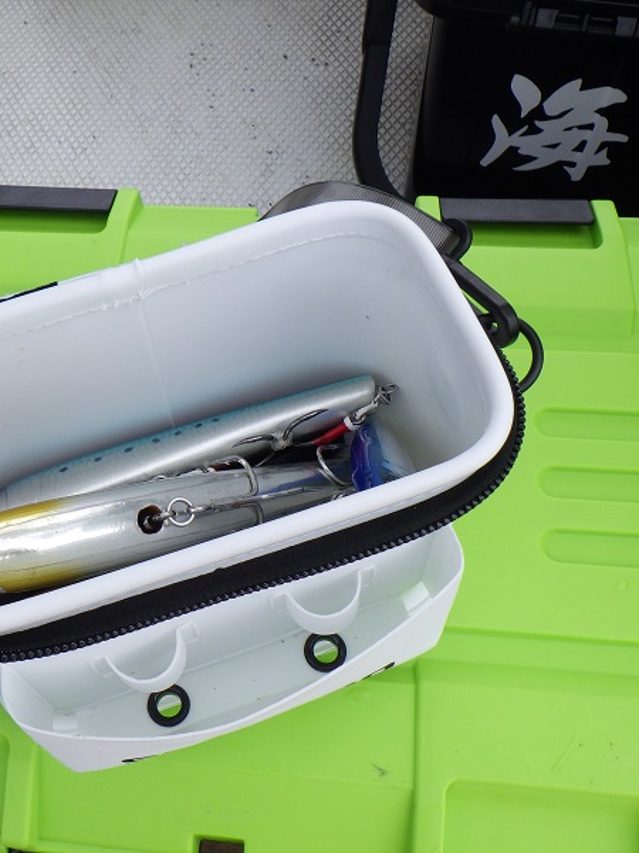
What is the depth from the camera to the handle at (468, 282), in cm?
38.6
